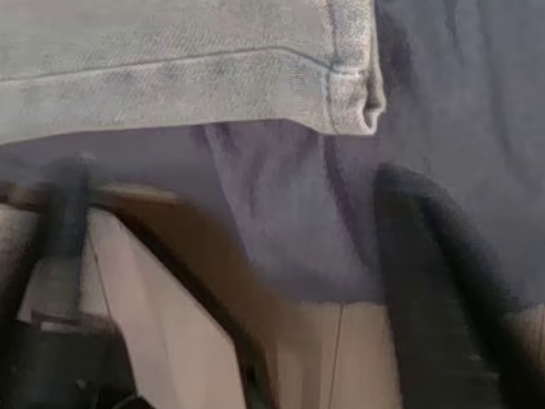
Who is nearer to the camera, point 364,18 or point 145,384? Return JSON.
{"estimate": "point 364,18"}

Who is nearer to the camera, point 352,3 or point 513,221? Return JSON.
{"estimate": "point 352,3"}

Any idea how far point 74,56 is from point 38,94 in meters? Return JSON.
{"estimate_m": 0.027}

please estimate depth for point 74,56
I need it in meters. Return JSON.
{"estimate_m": 0.371}

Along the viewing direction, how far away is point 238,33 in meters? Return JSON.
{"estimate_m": 0.363}

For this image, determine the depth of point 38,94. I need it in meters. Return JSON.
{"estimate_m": 0.379}

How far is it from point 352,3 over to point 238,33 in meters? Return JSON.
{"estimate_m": 0.052}

